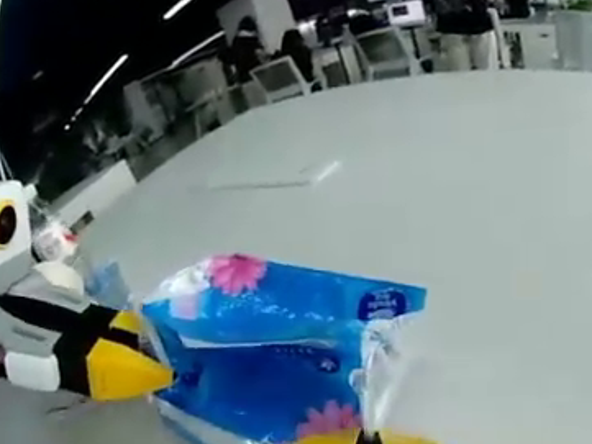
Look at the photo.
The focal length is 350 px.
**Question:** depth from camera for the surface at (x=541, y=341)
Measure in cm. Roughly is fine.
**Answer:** approx. 13 cm

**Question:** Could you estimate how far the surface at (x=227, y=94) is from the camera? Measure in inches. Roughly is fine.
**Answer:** approx. 168 in

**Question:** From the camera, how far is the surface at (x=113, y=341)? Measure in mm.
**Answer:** approx. 164 mm

